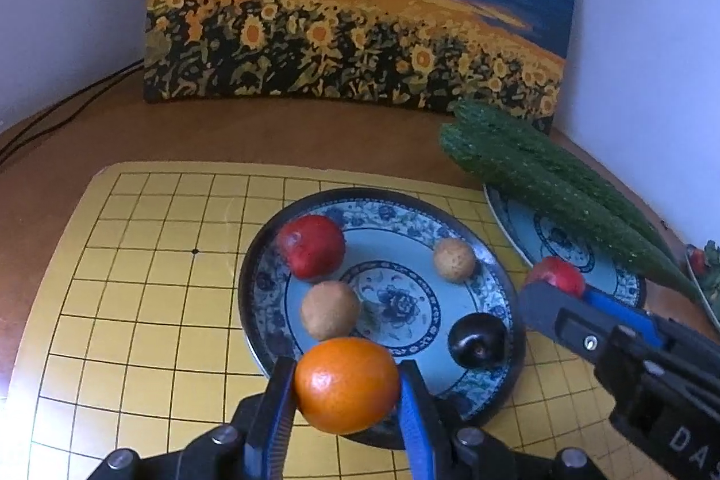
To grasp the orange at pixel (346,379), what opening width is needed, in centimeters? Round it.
3 centimeters.

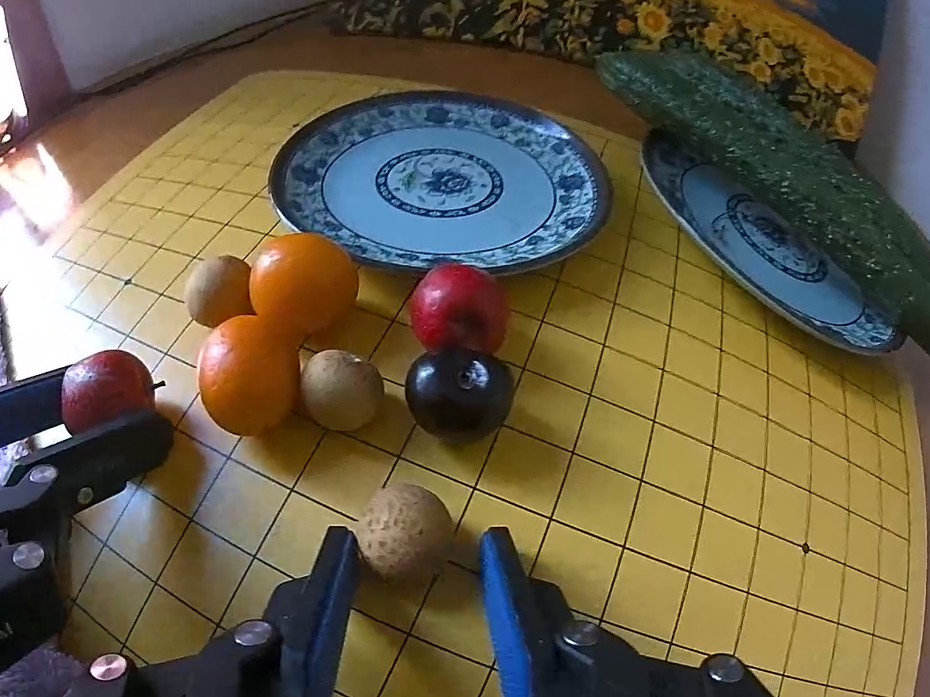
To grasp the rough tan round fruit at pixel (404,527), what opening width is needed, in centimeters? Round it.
2 centimeters.

